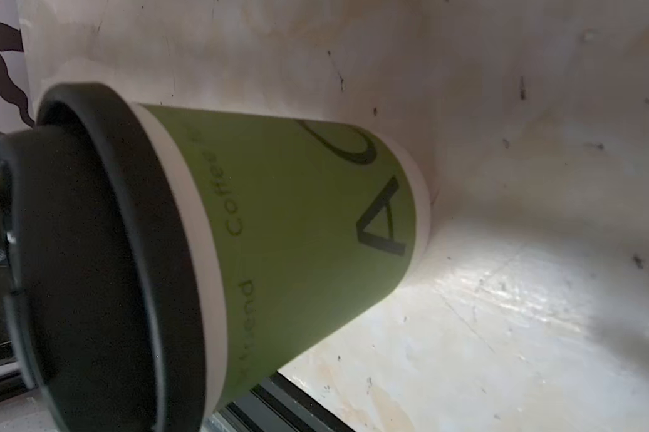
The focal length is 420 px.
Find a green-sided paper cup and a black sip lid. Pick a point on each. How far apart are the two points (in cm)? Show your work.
Green-sided paper cup: at (204, 236), depth ~ 8.8 cm
Black sip lid: at (104, 314), depth ~ 8.4 cm
Gap across the image ~ 2.4 cm
Depth gap = 8.8 - 8.4 = 0.4 cm
Total distance = sqrt(gap across the image**2 + depth gap**2) = sqrt(2.4**2 + 0.4**2) = 2.4 cm
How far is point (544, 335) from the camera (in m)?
0.13
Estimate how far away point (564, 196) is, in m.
0.12
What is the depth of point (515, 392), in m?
0.14
